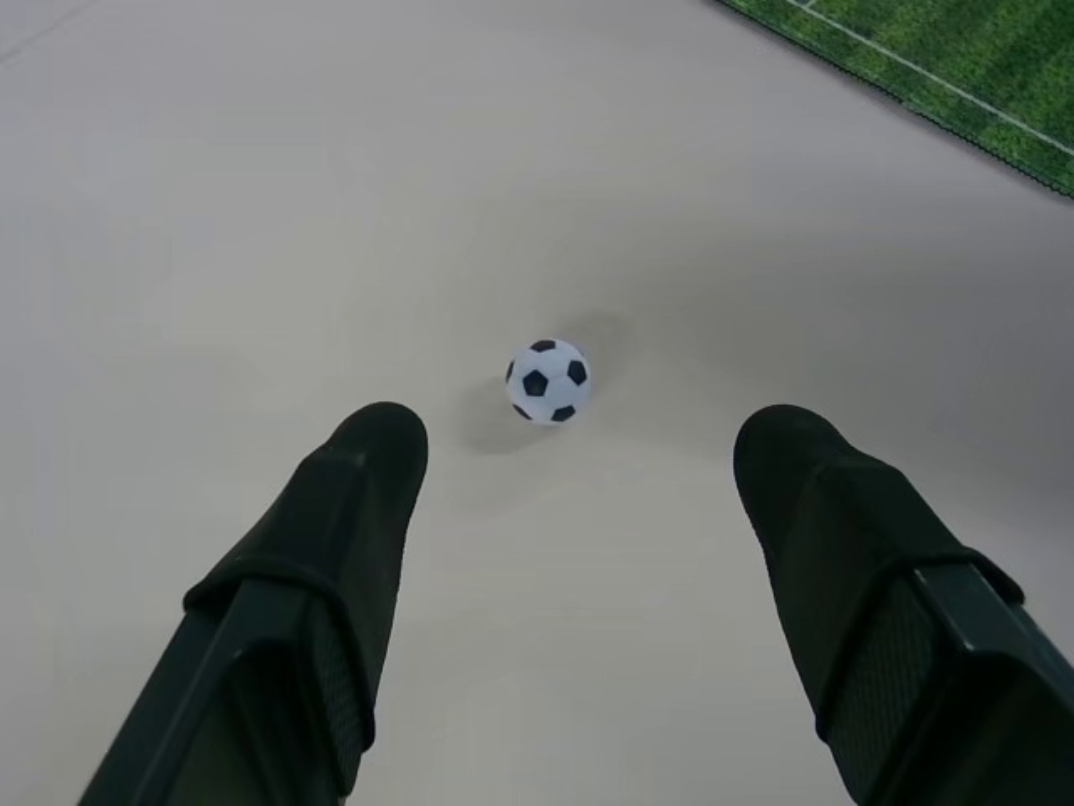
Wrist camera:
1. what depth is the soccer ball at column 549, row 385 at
184 mm.
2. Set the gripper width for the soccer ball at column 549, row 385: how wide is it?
23 mm.
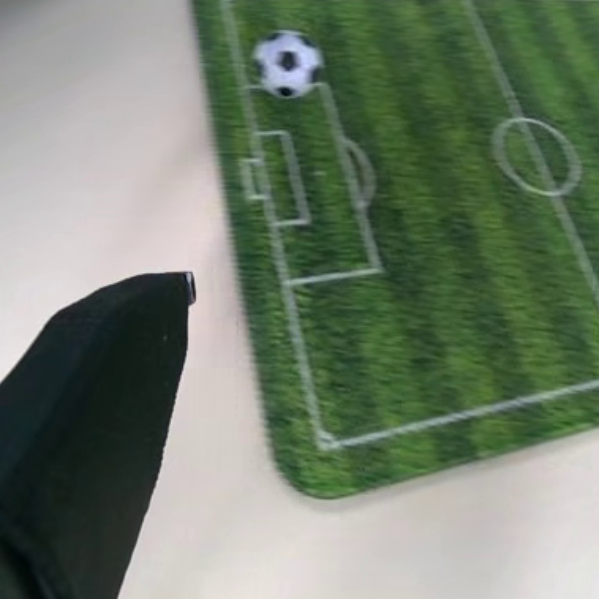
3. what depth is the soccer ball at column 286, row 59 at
217 mm.
